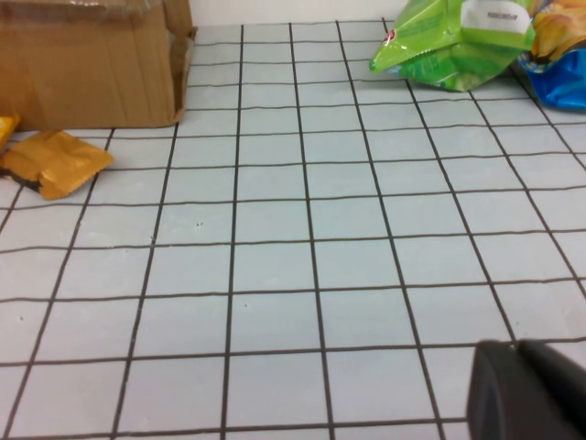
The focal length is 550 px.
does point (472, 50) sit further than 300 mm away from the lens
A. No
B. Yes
B. Yes
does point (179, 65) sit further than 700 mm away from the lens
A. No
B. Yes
A. No
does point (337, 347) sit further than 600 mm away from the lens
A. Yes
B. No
B. No
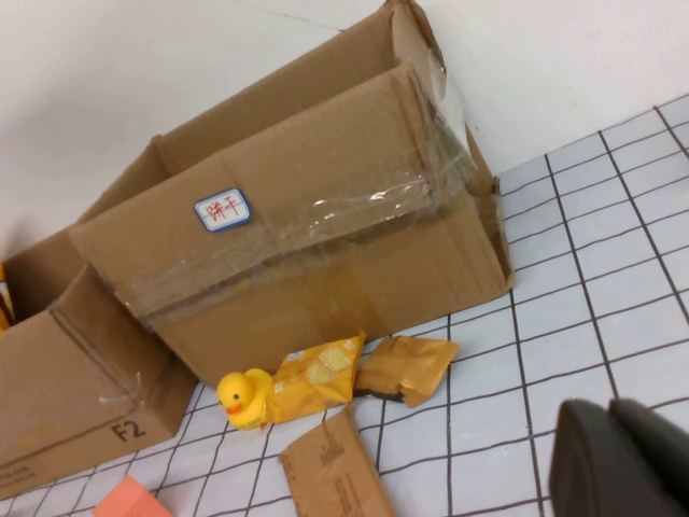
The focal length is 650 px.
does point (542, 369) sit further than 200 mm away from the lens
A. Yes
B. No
A. Yes
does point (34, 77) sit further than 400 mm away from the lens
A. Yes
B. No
A. Yes
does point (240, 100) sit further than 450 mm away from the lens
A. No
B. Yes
B. Yes
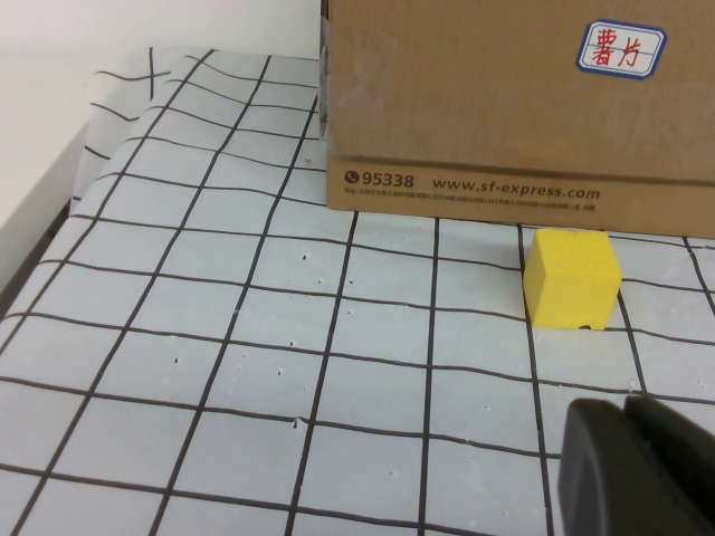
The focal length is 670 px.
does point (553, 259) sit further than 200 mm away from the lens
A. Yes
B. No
A. Yes
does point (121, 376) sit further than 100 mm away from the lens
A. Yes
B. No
A. Yes
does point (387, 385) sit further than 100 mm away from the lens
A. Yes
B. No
A. Yes
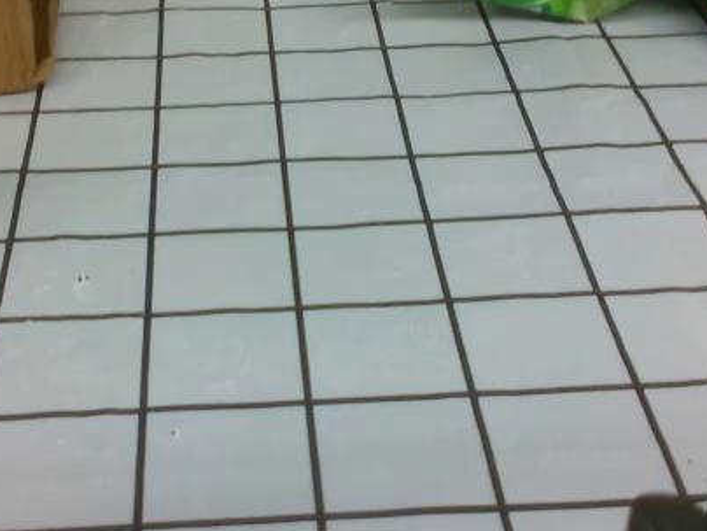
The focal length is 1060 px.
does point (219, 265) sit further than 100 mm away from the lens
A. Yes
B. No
A. Yes
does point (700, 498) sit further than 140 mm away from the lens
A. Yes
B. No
A. Yes
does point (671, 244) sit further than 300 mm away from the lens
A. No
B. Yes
B. Yes
